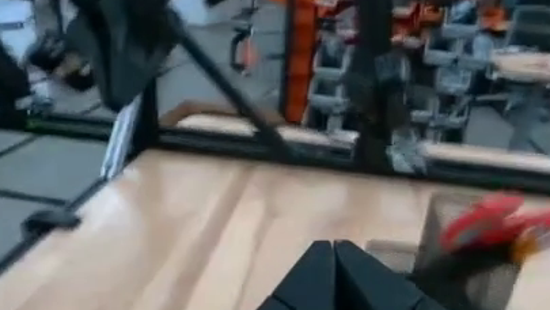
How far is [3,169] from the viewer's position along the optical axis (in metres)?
2.53

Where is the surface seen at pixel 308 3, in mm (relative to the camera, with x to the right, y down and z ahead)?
(188, -824, 2430)

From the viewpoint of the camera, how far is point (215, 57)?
676mm

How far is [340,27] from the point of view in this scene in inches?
92.01

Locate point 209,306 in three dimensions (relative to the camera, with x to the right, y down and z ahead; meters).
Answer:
(-0.060, 0.139, 0.395)

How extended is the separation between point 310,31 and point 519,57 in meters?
1.15

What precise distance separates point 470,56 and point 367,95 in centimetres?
174.8

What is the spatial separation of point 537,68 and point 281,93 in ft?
4.43

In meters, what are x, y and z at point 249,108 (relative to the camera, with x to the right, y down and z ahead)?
(-0.039, -0.072, 0.686)

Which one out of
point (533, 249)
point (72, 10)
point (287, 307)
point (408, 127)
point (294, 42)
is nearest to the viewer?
point (287, 307)

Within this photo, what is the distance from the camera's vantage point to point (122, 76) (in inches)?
12.13

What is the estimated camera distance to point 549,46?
3.60 meters

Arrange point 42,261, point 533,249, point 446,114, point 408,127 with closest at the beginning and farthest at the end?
point 533,249, point 42,261, point 408,127, point 446,114

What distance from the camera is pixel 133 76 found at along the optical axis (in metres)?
0.32

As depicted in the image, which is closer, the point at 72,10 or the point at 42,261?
the point at 72,10

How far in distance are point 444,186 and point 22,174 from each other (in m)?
2.47

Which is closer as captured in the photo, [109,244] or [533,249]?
[533,249]

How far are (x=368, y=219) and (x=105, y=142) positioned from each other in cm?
44.1

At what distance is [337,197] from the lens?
602mm

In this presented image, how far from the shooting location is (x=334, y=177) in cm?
66.1

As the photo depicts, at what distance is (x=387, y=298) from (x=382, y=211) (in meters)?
0.53

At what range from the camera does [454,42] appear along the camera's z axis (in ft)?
6.92

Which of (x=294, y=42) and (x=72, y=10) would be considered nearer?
(x=72, y=10)
